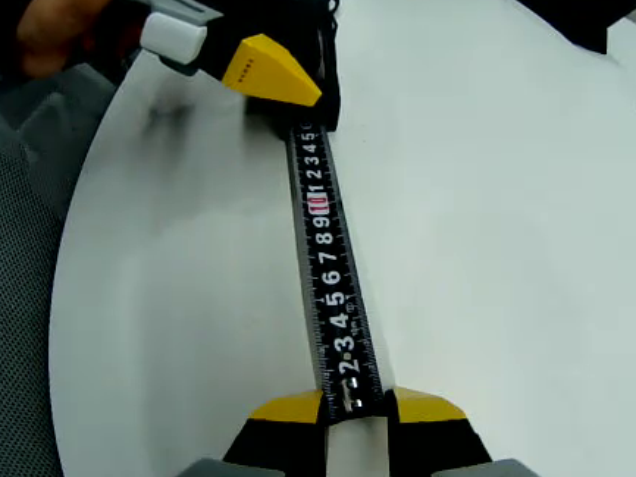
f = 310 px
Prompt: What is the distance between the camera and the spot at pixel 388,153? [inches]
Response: 7.0 inches

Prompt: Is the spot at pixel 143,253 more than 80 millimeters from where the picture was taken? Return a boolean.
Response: True

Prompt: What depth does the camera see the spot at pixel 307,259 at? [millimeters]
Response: 137 millimeters

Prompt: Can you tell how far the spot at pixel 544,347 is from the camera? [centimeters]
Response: 11.7 centimeters

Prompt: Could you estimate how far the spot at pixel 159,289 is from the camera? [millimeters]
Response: 156 millimeters

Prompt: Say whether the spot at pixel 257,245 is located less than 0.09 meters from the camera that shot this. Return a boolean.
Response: False

